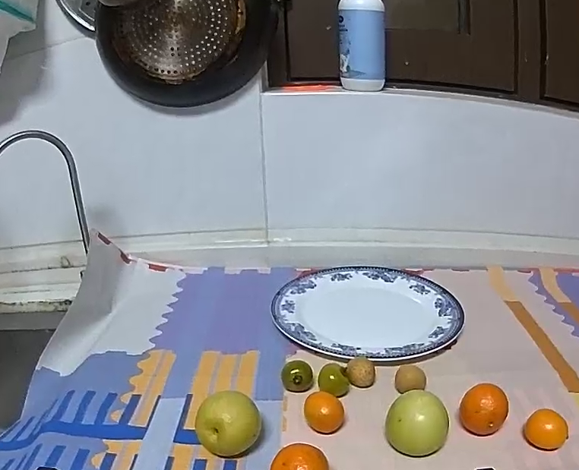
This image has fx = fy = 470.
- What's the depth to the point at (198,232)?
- Approx. 64.3 centimetres
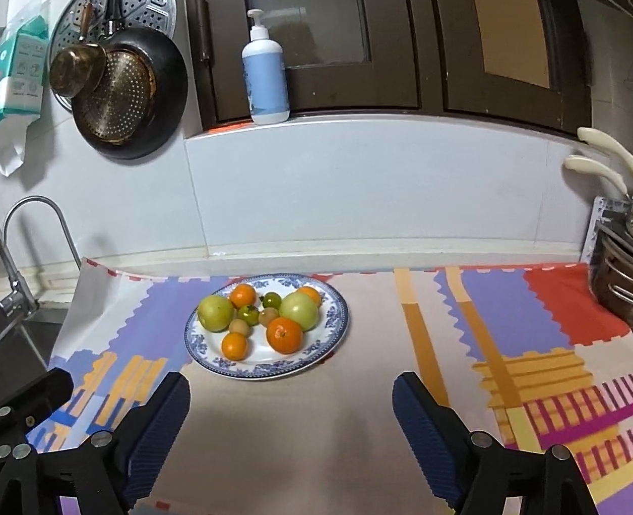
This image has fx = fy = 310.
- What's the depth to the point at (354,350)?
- Approx. 35.3 centimetres
